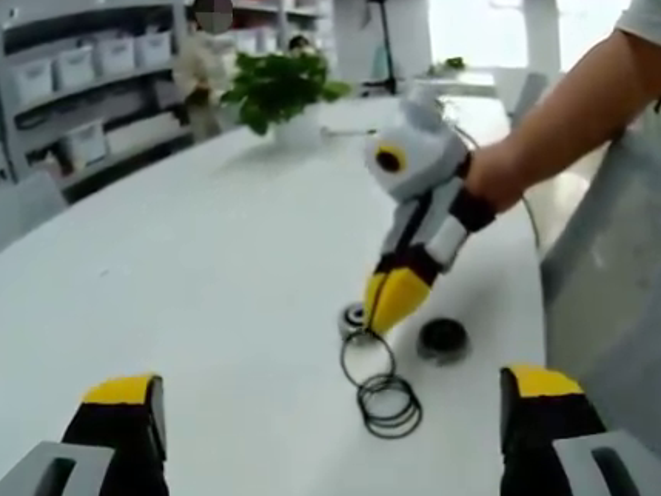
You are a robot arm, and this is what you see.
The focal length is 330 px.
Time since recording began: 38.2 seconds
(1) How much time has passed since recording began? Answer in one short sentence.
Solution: 38.2 seconds have passed since recording began.
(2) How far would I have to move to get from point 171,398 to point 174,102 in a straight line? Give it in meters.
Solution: 2.92 m
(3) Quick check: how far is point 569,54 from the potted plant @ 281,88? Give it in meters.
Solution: 4.98 m
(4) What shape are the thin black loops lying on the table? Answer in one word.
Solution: Round
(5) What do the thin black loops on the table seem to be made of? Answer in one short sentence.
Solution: They seem to be made of rubber.
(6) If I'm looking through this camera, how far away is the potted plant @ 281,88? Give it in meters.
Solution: 0.78 m
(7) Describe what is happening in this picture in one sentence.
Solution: A person's hand is using a gripper with yellow tips to handle thin black rings on a white table, with a green plant and shelves in the background.
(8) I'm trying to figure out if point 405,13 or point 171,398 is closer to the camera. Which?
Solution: point 171,398
